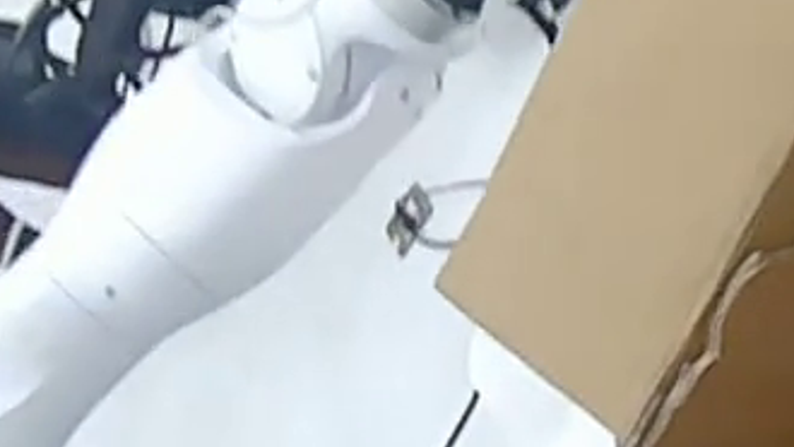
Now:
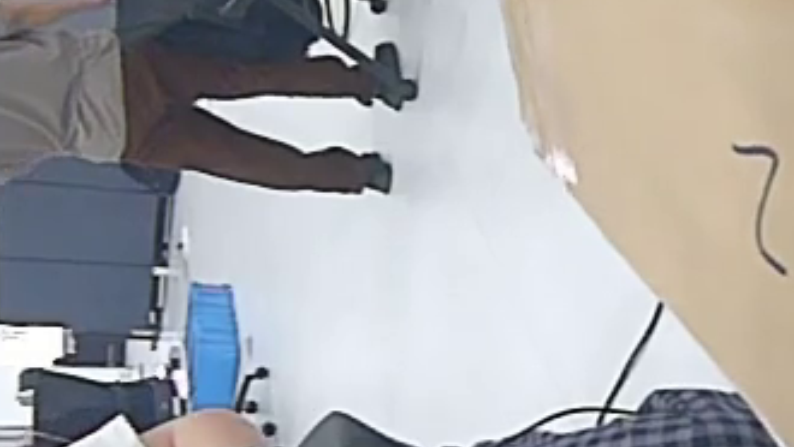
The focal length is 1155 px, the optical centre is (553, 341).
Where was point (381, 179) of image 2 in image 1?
hidden
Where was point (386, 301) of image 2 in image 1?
[107, 409]
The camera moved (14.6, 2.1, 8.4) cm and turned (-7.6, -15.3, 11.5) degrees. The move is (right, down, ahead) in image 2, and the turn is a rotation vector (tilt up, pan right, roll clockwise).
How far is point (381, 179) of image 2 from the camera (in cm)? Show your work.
Same point in image 1: hidden, so can't triangulate
Estimated depth ≈ 324.5 cm
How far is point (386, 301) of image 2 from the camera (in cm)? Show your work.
Same point in image 1: (107, 409)
Lens distortion: small
With the camera's turn undone = (107, 409) rotated by (7.6, 15.3, -11.5) degrees = (440, 309)
Disparity in x = 440 - 386 = 54 px
Pixels from centre = 440 - 553 = -113 px
Depth = (focal length · move right - pixels from centre · move ahead) / disparity = (1155 · 14.6 - (-113) · 8.4) / 54 = (16863 - (-949.2)) / 54 = 17812.2 / 54 = 329.9 cm
